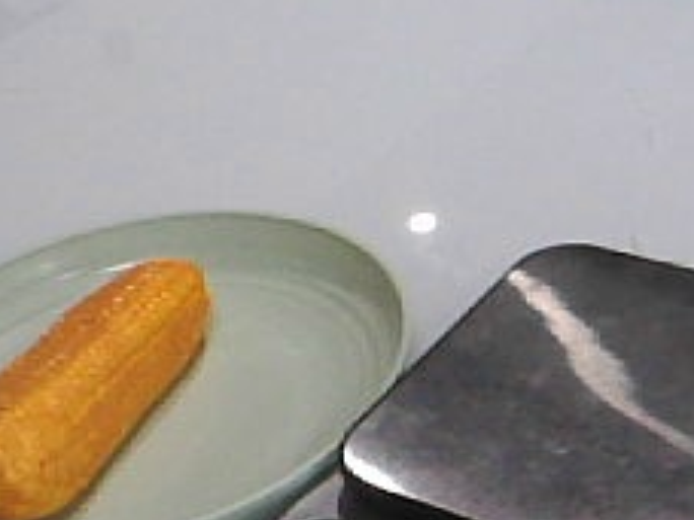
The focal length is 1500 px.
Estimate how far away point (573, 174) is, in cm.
65.5
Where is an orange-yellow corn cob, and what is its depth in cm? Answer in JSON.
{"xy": [74, 387], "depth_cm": 49.3}
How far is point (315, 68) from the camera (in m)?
0.781
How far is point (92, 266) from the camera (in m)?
0.601
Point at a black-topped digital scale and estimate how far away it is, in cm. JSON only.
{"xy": [625, 412], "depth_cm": 45.3}
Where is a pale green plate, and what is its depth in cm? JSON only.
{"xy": [299, 375], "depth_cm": 54.1}
